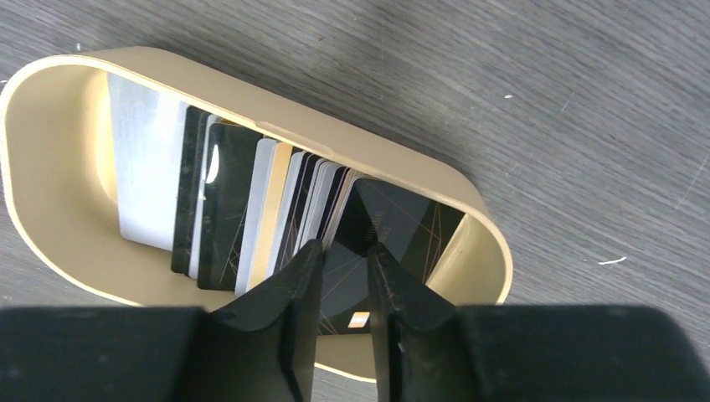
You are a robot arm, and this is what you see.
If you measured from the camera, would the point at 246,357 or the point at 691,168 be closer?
the point at 246,357
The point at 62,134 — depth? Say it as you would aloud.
six inches
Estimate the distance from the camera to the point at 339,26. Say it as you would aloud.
five inches
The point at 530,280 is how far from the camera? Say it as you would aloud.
seven inches
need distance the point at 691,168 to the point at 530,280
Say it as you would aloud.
three inches
